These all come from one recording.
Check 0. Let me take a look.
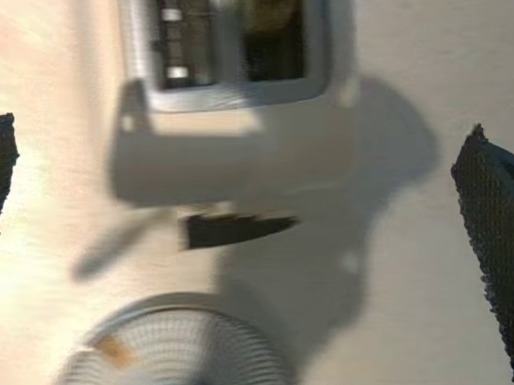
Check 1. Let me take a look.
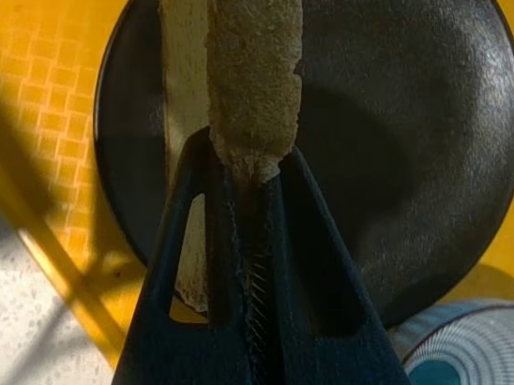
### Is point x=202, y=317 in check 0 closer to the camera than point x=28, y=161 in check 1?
No.

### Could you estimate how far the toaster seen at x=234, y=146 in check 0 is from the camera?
10.4 inches.

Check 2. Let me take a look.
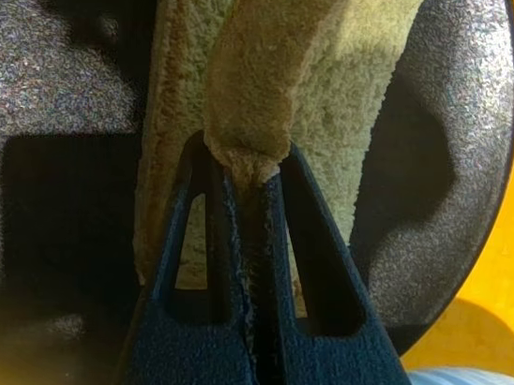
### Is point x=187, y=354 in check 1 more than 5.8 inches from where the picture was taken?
No.

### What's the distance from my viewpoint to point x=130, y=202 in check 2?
6.4 inches.

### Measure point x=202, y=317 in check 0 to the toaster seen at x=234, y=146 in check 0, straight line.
6.9 inches.

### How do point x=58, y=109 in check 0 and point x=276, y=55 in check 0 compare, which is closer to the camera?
Point x=276, y=55 in check 0.

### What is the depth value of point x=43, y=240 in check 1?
9.8 inches.

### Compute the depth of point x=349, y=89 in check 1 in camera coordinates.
10.8 inches.

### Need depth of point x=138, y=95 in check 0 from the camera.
9.5 inches.

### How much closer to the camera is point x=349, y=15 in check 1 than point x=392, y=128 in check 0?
8.7 inches.

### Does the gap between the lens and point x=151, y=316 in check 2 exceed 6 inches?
No.

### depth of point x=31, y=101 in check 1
9.8 inches.

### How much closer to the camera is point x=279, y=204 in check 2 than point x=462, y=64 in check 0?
15.8 inches.

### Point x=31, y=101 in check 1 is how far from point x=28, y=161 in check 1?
1.0 inches.

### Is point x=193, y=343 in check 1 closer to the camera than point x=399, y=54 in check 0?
Yes.

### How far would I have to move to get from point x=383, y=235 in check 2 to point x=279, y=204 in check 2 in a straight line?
3.8 inches.

